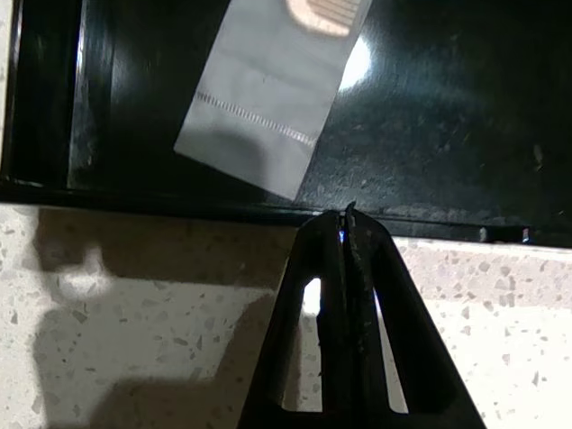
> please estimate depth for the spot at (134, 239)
Depth: 188 millimetres.
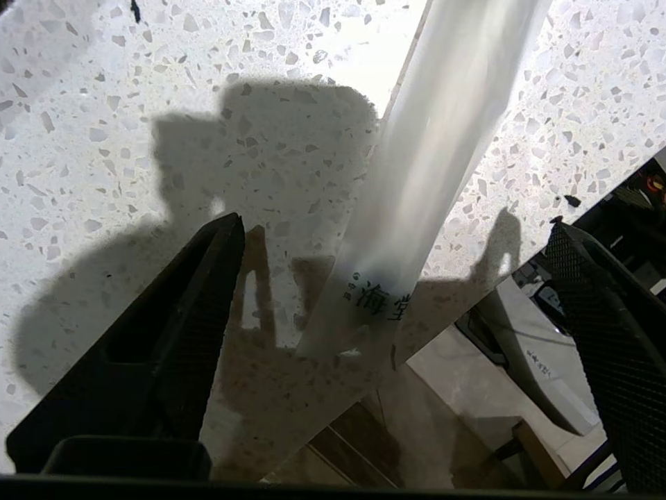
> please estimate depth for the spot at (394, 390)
Depth: 1194 millimetres.
